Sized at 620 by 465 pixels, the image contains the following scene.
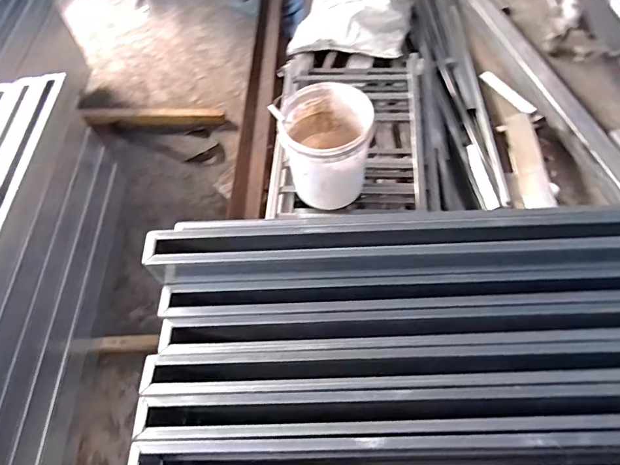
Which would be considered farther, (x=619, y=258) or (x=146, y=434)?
(x=619, y=258)

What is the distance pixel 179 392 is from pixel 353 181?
3.155 feet

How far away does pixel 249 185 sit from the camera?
189.5cm

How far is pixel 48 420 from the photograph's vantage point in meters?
1.248

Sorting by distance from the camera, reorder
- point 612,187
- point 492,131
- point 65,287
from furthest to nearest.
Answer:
1. point 492,131
2. point 612,187
3. point 65,287

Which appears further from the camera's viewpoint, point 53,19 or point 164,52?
point 164,52

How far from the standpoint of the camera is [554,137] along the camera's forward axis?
6.240 feet

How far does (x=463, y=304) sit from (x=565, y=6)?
1.714m

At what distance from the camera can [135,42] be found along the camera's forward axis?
98.61 inches

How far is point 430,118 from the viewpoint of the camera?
6.228 ft

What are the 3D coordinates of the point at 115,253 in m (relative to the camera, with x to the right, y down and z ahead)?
(-0.780, 0.085, 1.682)

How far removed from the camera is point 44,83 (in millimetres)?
1379

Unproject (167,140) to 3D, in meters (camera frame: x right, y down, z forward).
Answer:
(-0.722, -0.467, 2.141)

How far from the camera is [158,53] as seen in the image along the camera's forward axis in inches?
96.84

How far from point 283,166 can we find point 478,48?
1282mm

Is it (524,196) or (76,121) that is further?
(524,196)

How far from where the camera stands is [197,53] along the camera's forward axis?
2.511m

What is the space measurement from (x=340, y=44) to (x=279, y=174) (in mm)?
801

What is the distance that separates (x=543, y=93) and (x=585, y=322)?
1.318 m

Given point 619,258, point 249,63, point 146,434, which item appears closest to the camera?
point 146,434

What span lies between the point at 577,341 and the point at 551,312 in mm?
101

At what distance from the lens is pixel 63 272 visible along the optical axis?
1376 mm

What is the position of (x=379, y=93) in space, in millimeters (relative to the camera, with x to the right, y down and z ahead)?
(328, -661, 2020)
